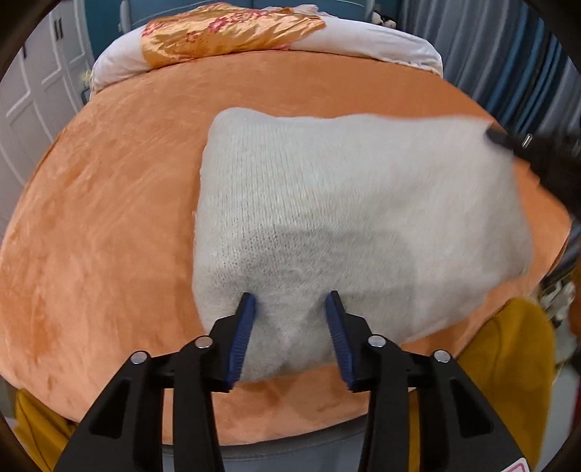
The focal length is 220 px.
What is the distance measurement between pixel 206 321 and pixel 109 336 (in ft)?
0.42

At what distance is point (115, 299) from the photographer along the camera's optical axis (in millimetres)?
163

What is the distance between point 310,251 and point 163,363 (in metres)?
0.09

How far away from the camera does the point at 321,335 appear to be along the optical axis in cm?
11.6

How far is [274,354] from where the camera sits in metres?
0.11

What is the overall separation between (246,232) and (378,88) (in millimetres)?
570

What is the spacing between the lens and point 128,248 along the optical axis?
19.2 cm

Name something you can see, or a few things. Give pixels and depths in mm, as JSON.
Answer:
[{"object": "folded cream knit garment", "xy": [345, 218], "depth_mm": 129}, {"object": "orange plush blanket", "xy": [109, 218], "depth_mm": 210}]

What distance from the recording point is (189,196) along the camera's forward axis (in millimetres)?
229

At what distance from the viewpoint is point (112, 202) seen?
22.3cm

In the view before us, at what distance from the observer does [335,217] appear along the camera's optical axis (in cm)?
12.9

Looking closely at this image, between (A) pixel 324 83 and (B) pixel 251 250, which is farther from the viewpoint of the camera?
(A) pixel 324 83

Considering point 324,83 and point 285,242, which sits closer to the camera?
point 285,242

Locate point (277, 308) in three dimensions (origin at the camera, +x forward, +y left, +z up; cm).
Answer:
(11.6, 0.7, -3.4)

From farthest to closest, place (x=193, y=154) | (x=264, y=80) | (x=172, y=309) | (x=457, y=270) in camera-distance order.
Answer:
(x=264, y=80) → (x=193, y=154) → (x=172, y=309) → (x=457, y=270)

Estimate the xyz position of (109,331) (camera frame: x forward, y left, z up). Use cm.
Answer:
(14.6, 17.0, -8.2)

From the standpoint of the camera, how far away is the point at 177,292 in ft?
0.57

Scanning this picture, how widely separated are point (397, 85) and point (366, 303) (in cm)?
69.9
